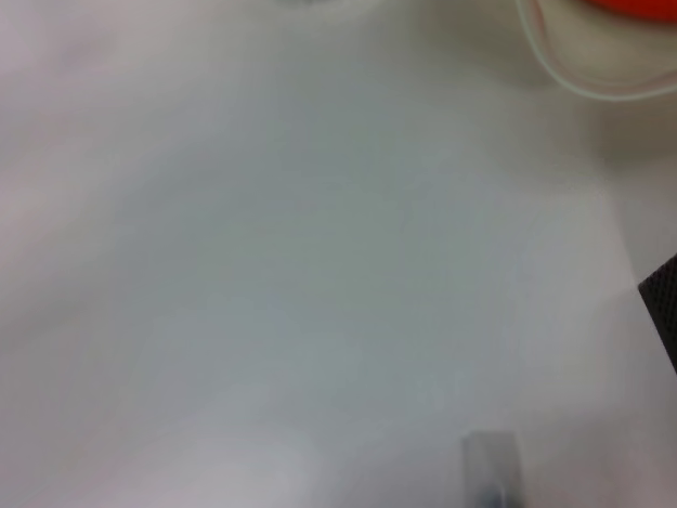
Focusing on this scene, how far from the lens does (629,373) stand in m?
0.205

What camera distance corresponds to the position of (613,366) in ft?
0.676

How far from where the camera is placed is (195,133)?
9.48 inches

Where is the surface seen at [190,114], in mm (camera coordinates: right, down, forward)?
(-55, -52, 244)

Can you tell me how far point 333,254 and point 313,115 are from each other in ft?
0.181

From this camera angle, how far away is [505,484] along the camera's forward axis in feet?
0.639

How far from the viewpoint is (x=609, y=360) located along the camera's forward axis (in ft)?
0.678

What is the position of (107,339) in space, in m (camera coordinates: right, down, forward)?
(-0.075, 0.028, 0.215)

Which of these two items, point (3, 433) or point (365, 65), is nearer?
point (3, 433)

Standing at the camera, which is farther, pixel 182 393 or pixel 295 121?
pixel 295 121

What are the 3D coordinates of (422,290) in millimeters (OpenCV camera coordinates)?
(28, 12, 217)

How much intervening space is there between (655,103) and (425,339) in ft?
0.399

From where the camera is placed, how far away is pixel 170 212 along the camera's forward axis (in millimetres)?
230

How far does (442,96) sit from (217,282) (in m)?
0.106

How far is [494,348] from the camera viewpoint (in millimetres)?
209

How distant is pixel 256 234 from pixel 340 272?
1.27 inches

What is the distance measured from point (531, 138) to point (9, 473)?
0.667ft

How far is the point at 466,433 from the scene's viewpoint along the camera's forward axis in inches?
7.87

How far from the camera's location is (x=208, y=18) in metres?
0.259

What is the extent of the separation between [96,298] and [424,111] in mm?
132
